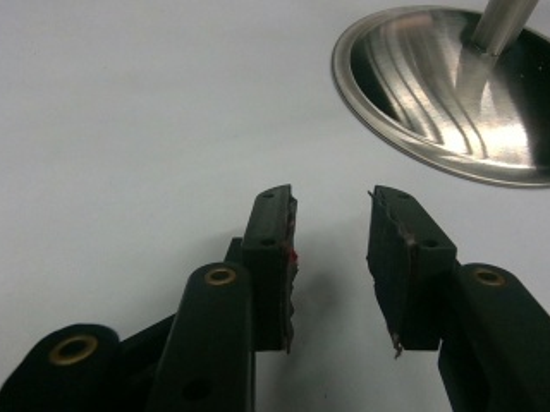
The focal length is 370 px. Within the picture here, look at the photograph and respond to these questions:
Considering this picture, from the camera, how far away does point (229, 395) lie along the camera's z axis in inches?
1.72

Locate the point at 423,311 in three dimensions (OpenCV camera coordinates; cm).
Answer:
(2.9, 2.1, 7.2)

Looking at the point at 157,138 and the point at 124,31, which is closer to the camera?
the point at 157,138

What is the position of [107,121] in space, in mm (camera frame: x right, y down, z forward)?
(-72, -37, 165)

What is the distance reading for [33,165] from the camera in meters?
0.149

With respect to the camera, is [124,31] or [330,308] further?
[124,31]

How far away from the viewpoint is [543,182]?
0.146 m

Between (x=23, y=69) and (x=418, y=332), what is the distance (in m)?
0.207

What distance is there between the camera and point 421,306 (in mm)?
72

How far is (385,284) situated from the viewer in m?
0.084

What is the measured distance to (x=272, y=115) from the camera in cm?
17.0

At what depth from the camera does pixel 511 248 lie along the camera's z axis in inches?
5.11

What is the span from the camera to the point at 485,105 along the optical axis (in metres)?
0.170

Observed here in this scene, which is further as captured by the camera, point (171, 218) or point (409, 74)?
point (409, 74)

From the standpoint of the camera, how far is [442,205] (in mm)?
141

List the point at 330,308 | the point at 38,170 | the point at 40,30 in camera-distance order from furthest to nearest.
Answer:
the point at 40,30 → the point at 38,170 → the point at 330,308

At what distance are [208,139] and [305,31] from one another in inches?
3.97

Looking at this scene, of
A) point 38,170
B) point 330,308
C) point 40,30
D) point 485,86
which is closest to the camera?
point 330,308

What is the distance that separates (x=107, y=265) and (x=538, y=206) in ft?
0.528

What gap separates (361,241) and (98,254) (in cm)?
8.9

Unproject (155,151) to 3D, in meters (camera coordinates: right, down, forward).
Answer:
(-0.048, -0.022, 0.155)

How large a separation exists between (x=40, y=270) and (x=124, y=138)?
0.062 meters

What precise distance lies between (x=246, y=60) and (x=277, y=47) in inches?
0.84
